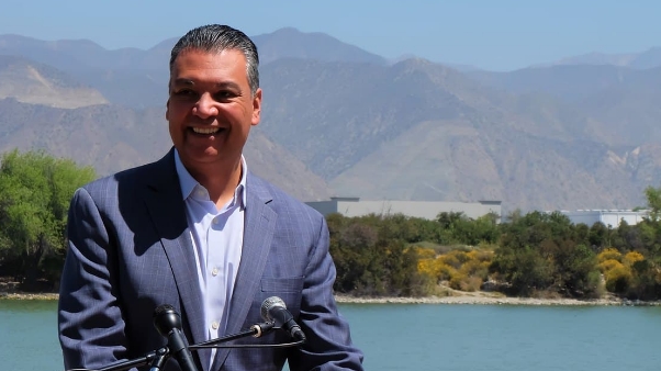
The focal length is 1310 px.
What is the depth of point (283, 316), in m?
2.662
